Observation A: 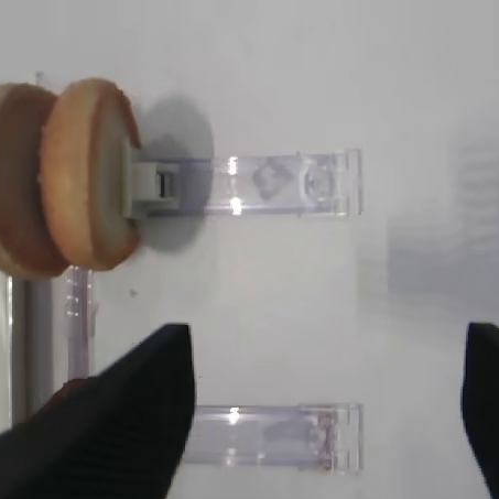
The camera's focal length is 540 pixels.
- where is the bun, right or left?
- Left
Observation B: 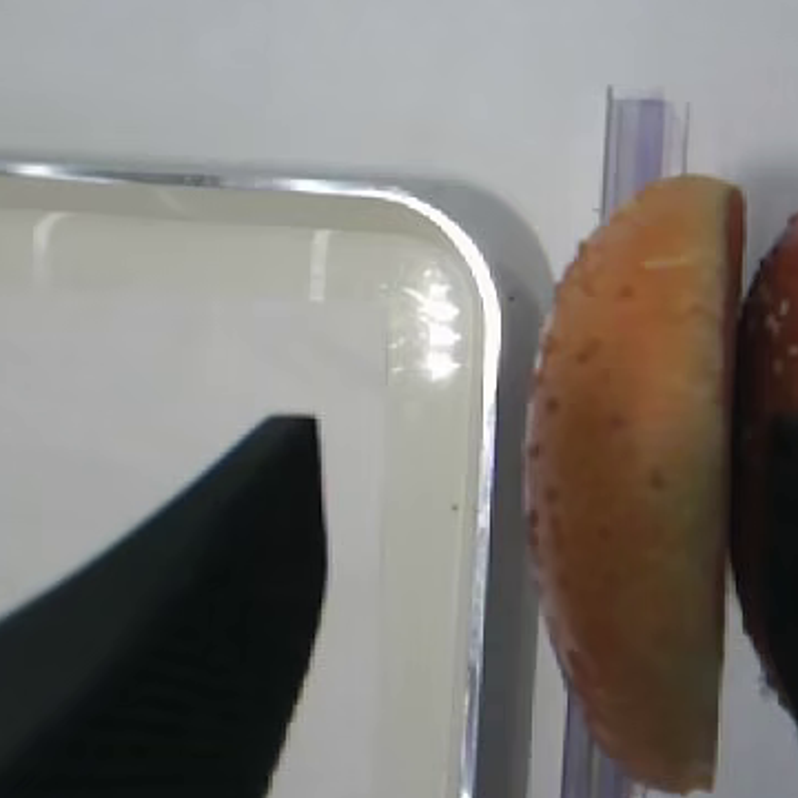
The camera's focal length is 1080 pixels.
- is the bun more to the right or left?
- Right
